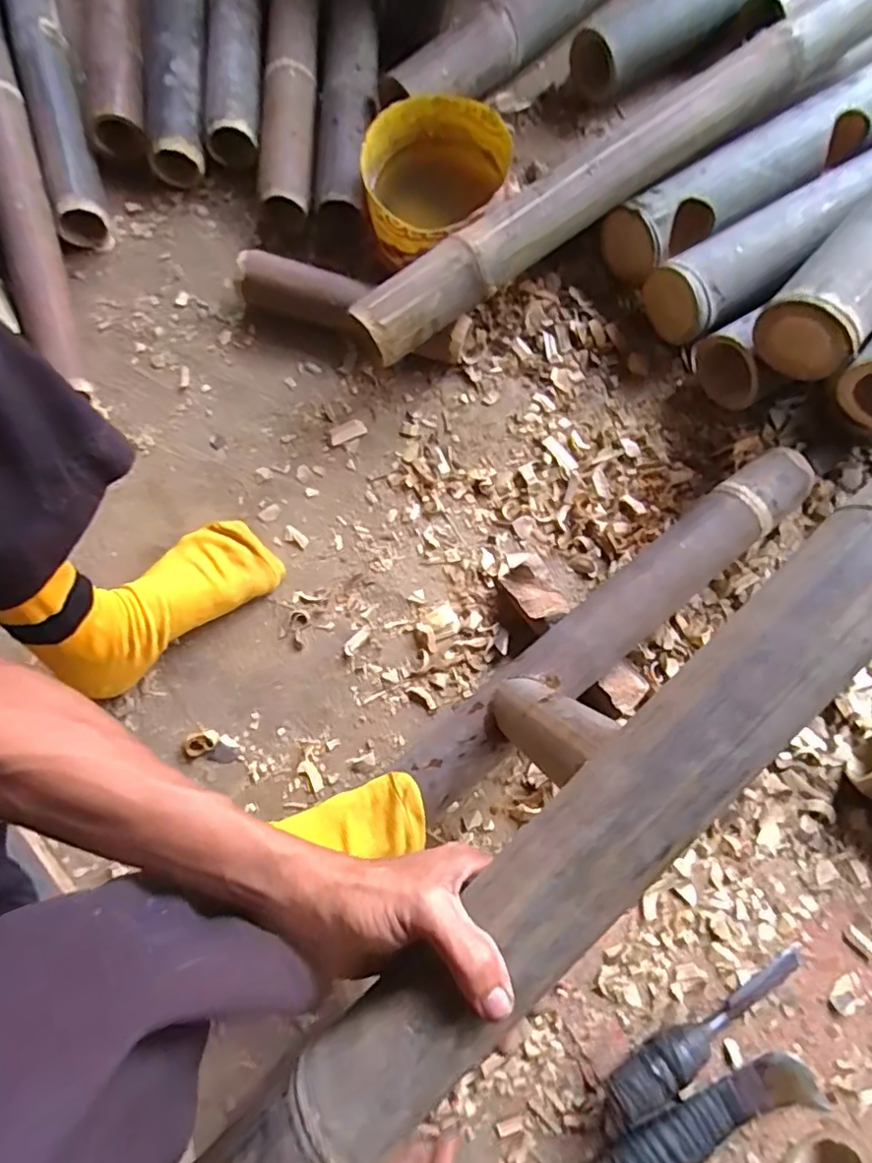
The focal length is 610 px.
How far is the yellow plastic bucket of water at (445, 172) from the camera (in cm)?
63.8
